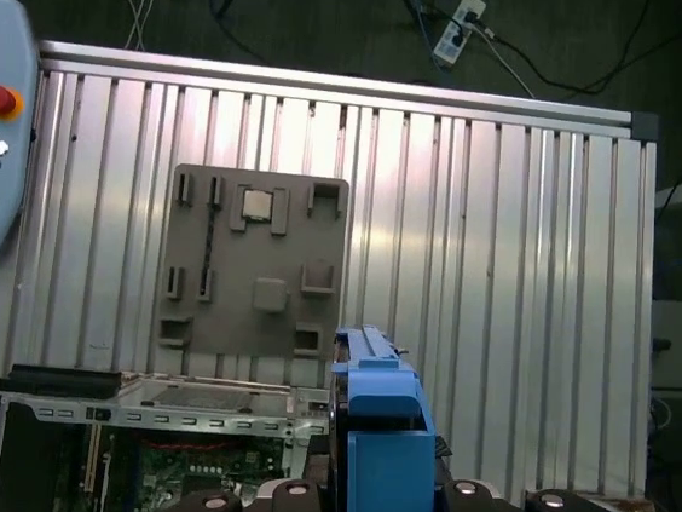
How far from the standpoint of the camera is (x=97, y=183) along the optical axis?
1.868 feet

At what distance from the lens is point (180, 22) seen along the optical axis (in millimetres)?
1463

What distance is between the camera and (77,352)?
21.53 inches

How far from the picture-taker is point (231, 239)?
1.858 feet

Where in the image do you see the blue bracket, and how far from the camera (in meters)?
(381, 448), 0.115 meters

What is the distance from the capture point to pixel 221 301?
557mm

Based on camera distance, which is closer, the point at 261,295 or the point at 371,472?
the point at 371,472

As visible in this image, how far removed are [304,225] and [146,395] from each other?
25.6cm

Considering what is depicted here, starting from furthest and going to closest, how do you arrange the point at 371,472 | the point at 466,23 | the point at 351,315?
the point at 466,23
the point at 351,315
the point at 371,472

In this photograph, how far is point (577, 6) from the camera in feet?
5.20

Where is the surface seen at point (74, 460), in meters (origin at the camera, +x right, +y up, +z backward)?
(-0.291, -0.223, -0.511)

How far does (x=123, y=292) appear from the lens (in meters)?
0.56

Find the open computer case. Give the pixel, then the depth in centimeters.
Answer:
(138, 459), 52.0 centimeters

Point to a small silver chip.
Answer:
[256,206]

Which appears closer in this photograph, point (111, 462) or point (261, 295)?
point (261, 295)

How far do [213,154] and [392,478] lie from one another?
0.53 metres

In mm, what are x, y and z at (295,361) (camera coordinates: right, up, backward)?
(-53, -124, -564)

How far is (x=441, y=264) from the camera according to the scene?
59.5 centimetres

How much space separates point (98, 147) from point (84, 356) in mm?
247

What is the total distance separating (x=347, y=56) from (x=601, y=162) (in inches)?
40.97
